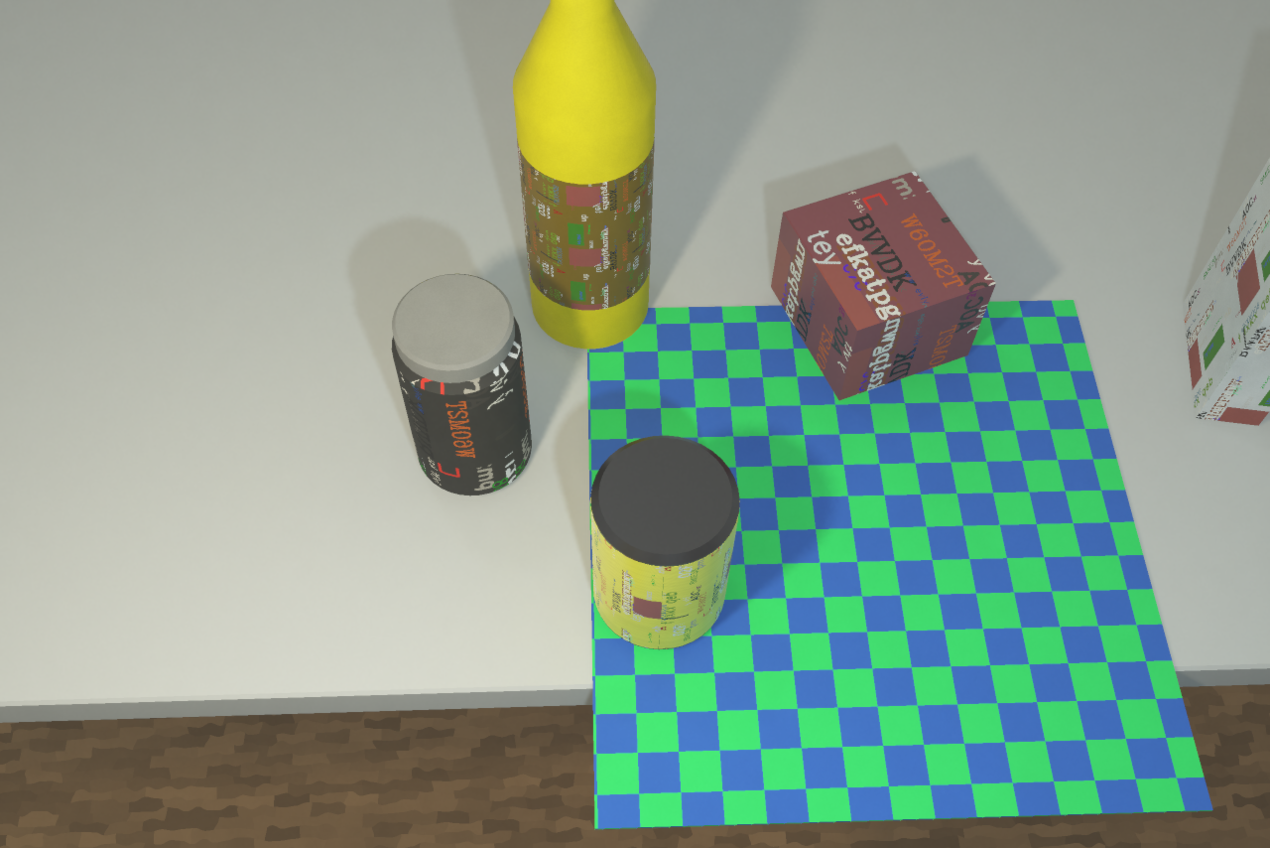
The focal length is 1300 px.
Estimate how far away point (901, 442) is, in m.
0.787
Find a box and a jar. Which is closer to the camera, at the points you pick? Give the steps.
Box: pixel (879, 284), depth ≈ 75.8 cm
Jar: pixel (462, 382), depth ≈ 66.8 cm
Compare the depths: 66.8 < 75.8
Answer: jar
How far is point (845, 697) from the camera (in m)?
0.698
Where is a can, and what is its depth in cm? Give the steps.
Location: (662, 540)
Opposite edges: (592, 542), (733, 542)
Size in the image = 733 − 592 = 141 px
True size ≈ 6.9 cm
Depth = focal length × true size / size in the image = 1300 × 6.9 / 141 = 63.6 cm
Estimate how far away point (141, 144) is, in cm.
91.5
